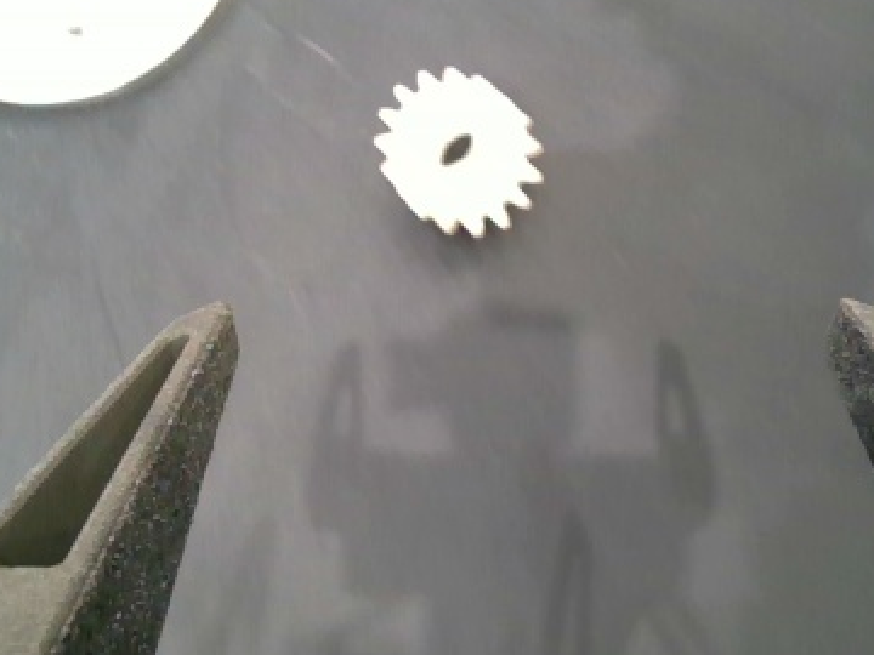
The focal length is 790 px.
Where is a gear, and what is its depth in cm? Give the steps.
Pixel: (457, 144)
Endpoints: (406, 202), (509, 99)
Apparent size = √((509 − 406)² + (202 − 99)²) = 146 px
Actual size ≈ 4.0 cm
Distance from the camera = focal length × actual size ÷ apparent size = 790 × 4.0 ÷ 146 = 21.6 cm
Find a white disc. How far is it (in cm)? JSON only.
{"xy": [37, 30], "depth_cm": 24.1}
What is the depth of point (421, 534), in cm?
25.7
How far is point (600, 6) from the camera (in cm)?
24.1
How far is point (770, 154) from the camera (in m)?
0.242
